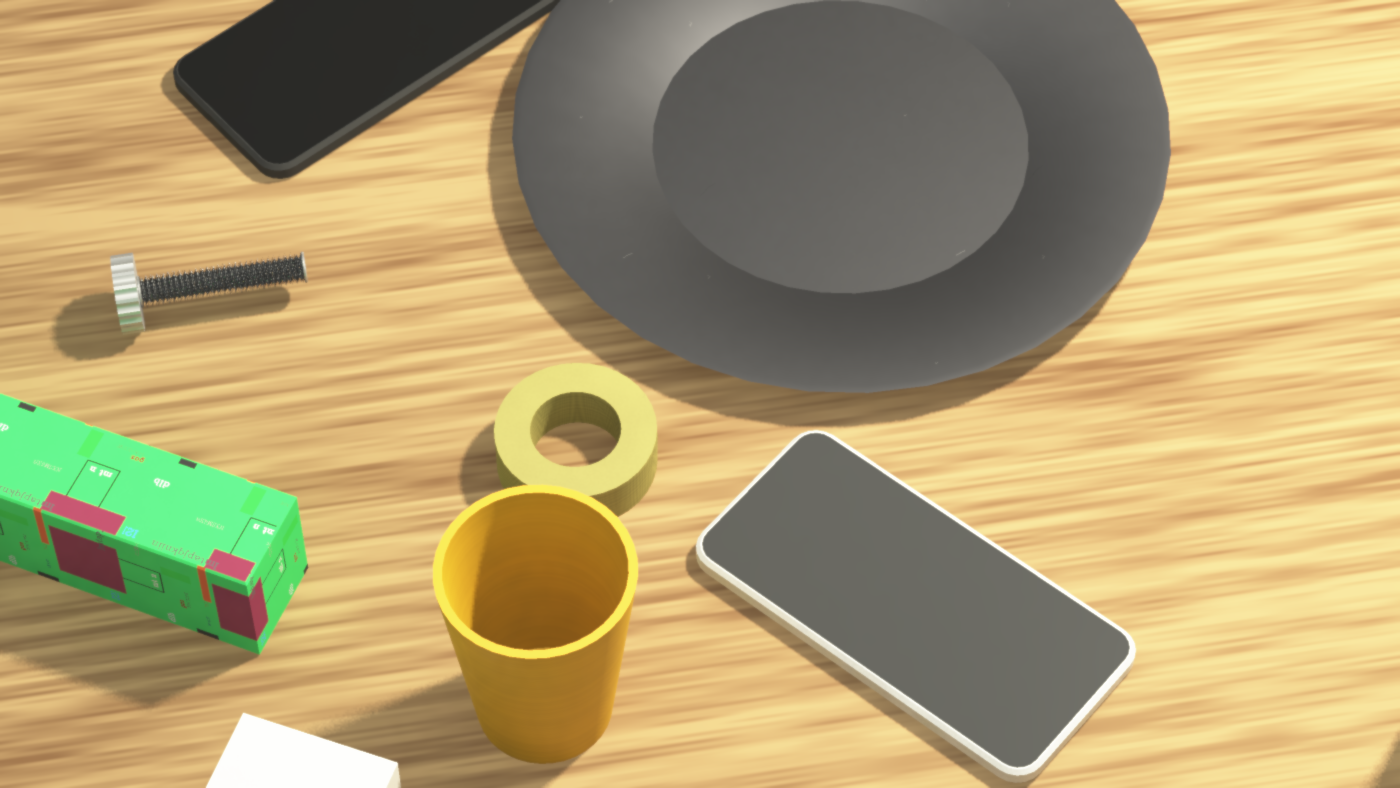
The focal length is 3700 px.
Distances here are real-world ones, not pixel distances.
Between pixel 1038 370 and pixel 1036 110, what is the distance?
0.116 meters

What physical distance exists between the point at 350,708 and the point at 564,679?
0.103m

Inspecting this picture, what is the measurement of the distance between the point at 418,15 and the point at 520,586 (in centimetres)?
28.3

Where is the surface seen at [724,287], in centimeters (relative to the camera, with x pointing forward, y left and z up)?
(134.3, -0.9, 3.9)

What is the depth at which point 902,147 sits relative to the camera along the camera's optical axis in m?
1.386

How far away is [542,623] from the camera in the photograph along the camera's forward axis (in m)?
1.250

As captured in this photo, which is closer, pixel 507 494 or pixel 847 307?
pixel 507 494

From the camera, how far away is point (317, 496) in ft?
4.267

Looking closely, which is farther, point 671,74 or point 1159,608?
point 671,74

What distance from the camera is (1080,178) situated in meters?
1.369

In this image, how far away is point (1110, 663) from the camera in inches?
49.26

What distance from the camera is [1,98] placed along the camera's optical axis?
1.405 m

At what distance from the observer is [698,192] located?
4.506 feet

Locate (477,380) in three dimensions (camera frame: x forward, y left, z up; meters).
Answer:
(1.329, 0.080, 0.005)

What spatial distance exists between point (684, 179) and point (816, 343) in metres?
0.094

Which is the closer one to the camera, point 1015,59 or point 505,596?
point 505,596

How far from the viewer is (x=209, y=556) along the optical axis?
1.232 m
